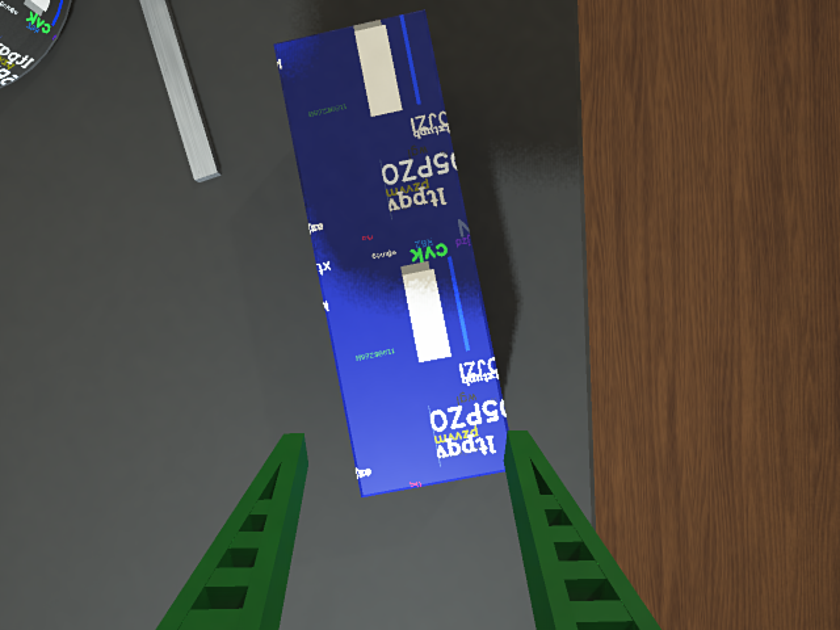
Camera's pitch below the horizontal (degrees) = 87
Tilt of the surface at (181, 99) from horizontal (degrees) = 0
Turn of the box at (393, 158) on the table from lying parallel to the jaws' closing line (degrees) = 79
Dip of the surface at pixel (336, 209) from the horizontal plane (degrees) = 0
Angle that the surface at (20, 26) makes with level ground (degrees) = 90
